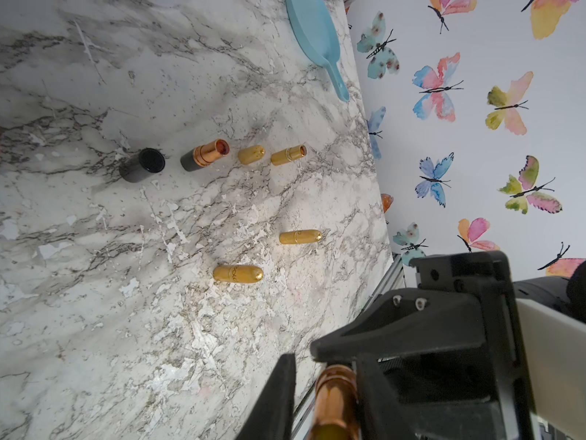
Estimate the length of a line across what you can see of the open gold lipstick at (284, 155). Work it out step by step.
True size: about 5.7 cm
Edge pixels: (271, 160), (306, 149)
Size in the image = sqrt((306 - 271)^2 + (160 - 149)^2) = 37 px
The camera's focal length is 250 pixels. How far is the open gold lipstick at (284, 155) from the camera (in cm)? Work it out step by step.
Distance = focal length * true size / size in the image = 250 * 5.7 / 37 = 38.5 cm
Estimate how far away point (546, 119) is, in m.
0.560
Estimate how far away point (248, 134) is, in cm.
34.7
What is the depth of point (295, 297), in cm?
39.8
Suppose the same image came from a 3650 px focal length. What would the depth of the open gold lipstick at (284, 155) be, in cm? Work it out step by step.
Distance = focal length * true size / size in the image = 3650 * 5.7 / 37 = 562.3 cm
